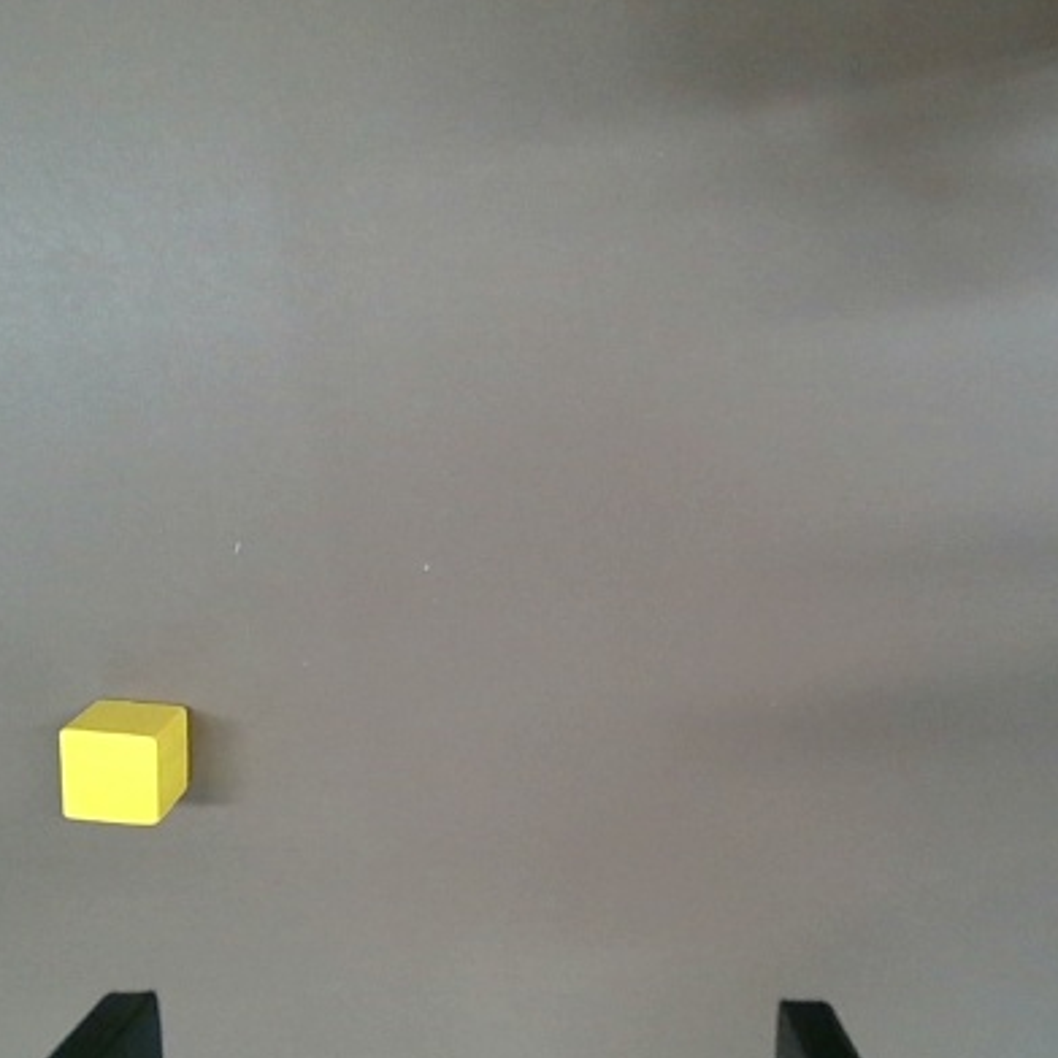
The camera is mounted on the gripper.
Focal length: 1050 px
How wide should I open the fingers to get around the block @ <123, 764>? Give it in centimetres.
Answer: 6.4
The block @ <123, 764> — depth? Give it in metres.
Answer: 0.523
